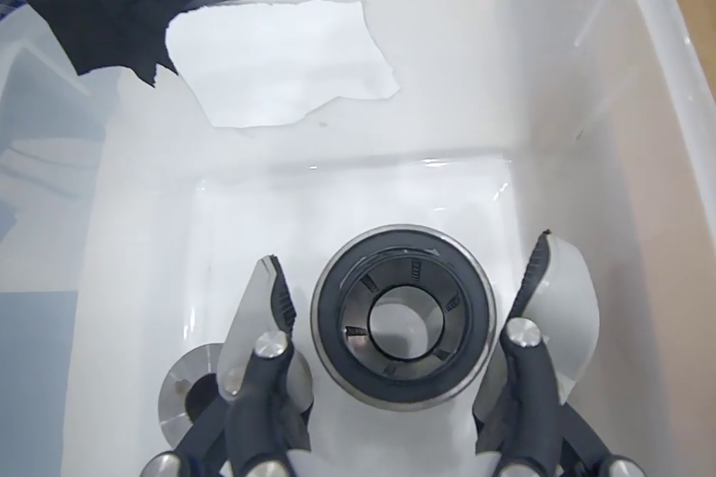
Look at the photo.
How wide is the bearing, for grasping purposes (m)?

0.050

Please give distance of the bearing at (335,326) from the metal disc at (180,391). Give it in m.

0.060

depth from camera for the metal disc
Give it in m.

0.107

